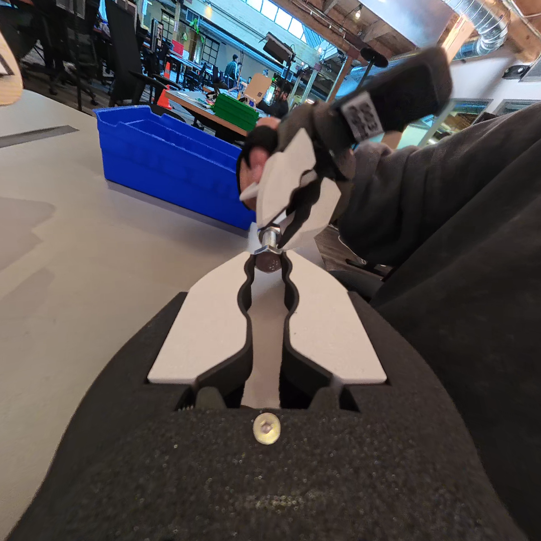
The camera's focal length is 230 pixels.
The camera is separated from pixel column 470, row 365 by 257 millimetres.
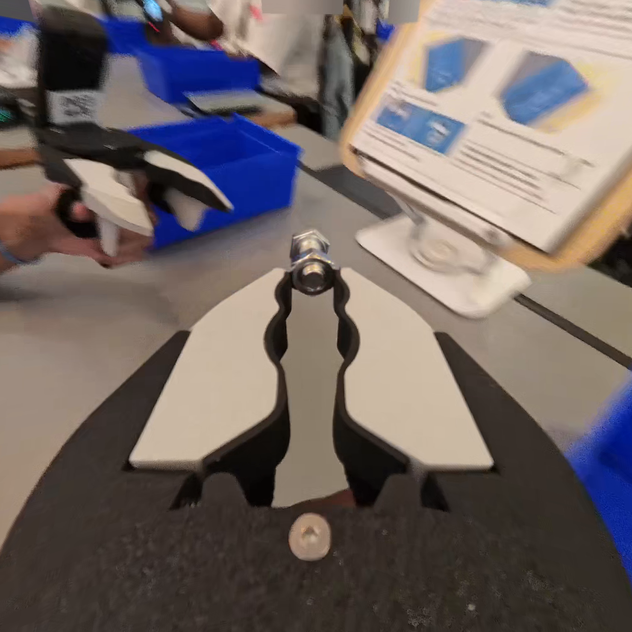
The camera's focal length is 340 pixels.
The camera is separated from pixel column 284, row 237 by 539 millimetres.
